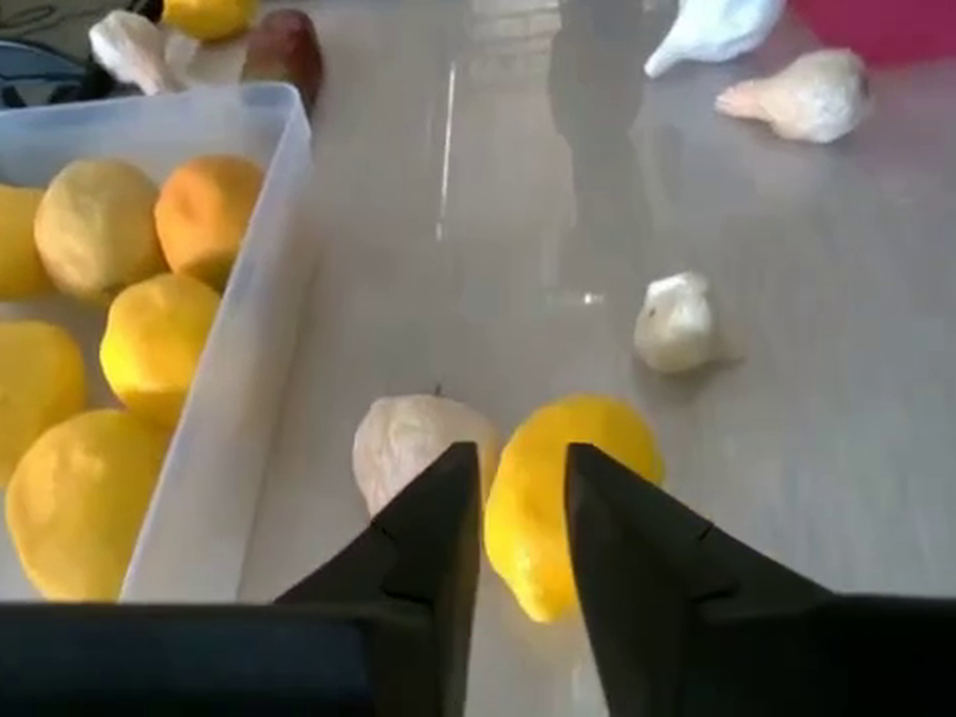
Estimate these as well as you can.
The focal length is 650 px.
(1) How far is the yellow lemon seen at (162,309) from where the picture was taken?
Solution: Close to 225 mm.
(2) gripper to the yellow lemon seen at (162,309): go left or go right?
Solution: Left, judging by the image.
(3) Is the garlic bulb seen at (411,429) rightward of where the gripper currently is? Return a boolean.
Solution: False
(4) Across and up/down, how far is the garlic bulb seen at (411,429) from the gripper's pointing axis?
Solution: You'd move 28 mm to the left and 30 mm down.
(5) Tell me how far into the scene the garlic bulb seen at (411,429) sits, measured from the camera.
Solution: About 196 mm from the camera.
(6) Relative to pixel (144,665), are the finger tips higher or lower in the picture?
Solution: In the picture, the finger tips appear higher than pixel (144,665).
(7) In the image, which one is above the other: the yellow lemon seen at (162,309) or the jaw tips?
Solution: In the image, the yellow lemon seen at (162,309) is above the jaw tips.
